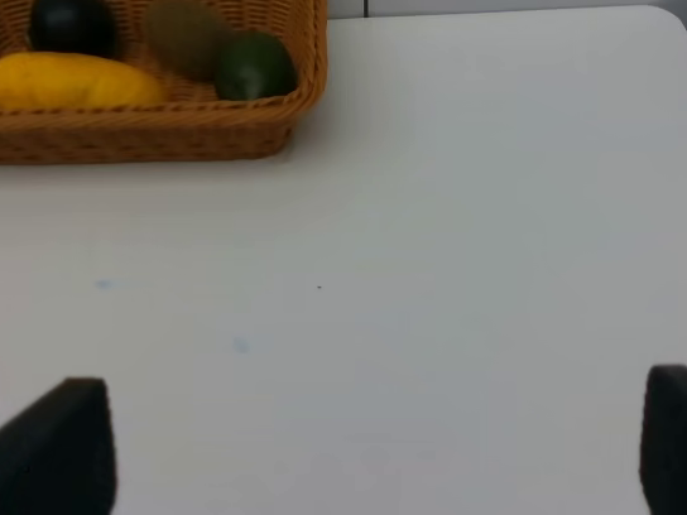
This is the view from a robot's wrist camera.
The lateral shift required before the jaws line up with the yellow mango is 21.2 cm to the left.
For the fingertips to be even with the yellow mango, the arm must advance 38.1 cm.
